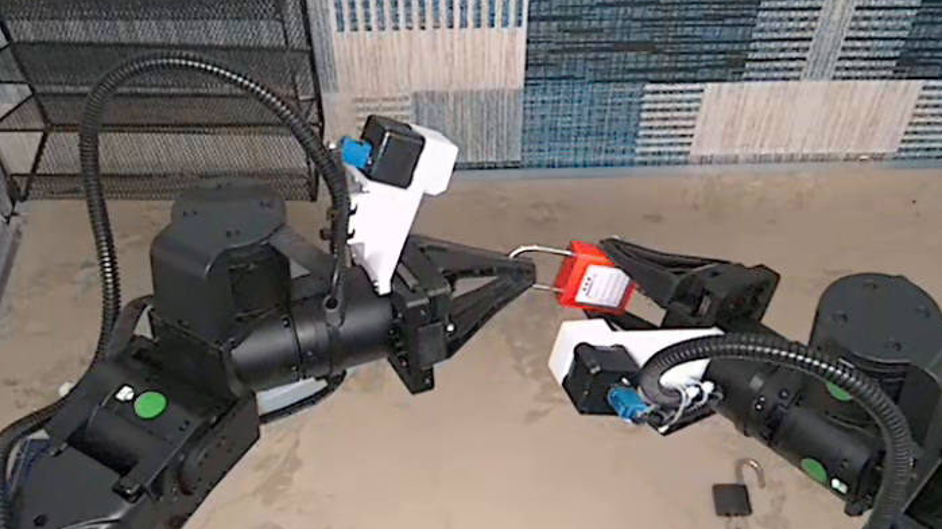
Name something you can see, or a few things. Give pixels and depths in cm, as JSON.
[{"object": "small black padlock", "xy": [721, 502], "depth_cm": 95.5}]
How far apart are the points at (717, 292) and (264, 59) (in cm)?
73.7
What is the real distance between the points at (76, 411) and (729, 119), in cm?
93.2
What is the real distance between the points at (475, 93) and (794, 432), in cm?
74.2
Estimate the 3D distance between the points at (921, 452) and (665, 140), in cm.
81.8
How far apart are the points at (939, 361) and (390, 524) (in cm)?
59.0
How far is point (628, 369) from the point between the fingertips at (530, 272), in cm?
8.7
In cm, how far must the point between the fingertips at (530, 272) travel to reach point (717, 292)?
12.6
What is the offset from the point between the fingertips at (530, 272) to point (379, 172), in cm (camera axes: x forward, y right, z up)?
-8.7, -8.8, 5.4
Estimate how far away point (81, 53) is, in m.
1.137
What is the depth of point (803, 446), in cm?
53.9
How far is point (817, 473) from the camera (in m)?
0.538
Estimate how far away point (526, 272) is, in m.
0.632
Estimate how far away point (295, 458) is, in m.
0.994
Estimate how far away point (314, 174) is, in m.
0.545
